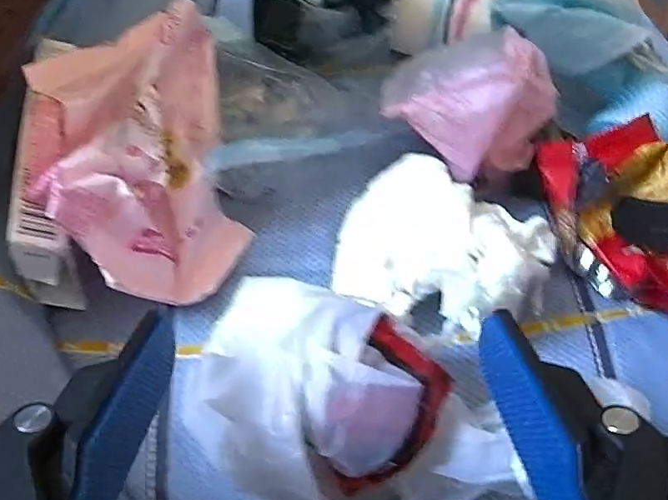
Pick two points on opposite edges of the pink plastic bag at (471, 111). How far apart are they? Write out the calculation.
True size ≈ 5.2 cm
Edges: (451, 45), (491, 173)
Apparent size = √((491 − 451)² + (173 − 45)²) = 134 px
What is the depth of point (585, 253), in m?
0.176
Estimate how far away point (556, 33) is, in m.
0.202
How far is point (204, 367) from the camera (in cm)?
12.5
